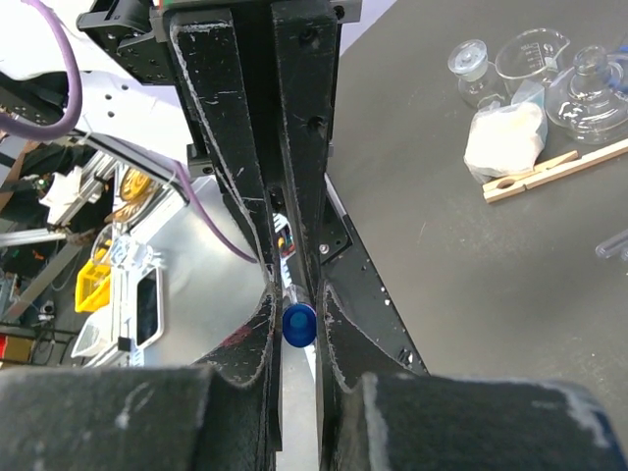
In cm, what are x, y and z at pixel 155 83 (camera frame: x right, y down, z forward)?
(-11.5, -11.3, 27.7)

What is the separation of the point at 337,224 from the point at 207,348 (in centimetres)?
28.8

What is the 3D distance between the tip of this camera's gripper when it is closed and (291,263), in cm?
40.8

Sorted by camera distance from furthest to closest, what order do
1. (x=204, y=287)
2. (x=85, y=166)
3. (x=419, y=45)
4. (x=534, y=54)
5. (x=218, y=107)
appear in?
(x=85, y=166) → (x=204, y=287) → (x=419, y=45) → (x=534, y=54) → (x=218, y=107)

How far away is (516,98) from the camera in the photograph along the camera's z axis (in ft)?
1.226

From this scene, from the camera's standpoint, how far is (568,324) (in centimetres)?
32.6

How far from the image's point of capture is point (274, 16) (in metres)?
0.130

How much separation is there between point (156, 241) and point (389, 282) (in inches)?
23.39

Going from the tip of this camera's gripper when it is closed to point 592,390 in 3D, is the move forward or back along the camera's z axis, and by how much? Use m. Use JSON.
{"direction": "forward", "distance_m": 0.152}

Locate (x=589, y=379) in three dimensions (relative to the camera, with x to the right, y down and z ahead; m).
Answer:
(0.221, 0.113, 0.304)

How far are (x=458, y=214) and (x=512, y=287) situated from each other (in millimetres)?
100

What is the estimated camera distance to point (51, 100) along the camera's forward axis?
1.315ft

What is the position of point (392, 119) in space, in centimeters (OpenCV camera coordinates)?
(11.1, -16.9, 54.4)

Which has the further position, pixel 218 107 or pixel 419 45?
pixel 419 45

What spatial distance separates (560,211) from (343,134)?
32.9 centimetres

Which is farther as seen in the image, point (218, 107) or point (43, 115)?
point (43, 115)

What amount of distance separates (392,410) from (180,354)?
679mm

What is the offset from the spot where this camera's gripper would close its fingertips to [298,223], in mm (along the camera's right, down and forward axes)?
(-3, -27, 17)

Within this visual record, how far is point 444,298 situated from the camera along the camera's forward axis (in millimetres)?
402

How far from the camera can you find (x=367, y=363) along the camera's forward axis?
0.077 meters

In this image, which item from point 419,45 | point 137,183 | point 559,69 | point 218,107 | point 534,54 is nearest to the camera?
point 218,107

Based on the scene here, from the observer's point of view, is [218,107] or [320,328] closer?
[320,328]

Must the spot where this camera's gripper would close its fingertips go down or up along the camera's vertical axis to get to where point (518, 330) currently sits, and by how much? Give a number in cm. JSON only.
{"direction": "down", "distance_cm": 6.3}

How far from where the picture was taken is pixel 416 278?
43.1 centimetres

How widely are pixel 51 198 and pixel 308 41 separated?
1.362m

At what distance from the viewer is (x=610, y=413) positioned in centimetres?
28.9

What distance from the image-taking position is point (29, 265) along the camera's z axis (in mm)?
2914
